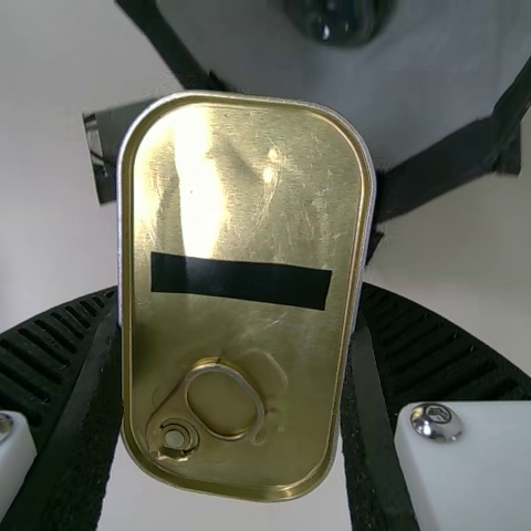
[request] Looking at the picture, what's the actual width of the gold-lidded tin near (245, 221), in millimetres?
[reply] 53mm
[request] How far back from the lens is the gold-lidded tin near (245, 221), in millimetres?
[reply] 95mm
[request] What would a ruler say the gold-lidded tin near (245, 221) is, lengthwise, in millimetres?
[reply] 93mm
